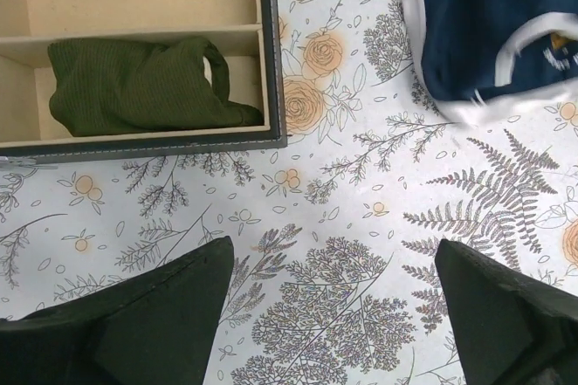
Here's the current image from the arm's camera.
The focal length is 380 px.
- Regarding the picture, is the wooden box at column 20, row 19 down or up from the green cloth at column 133, row 89?
- Up.
- The green cloth at column 133, row 89 is where the wooden box at column 20, row 19 has to end up. Which way does it move, left or right?
- Right.
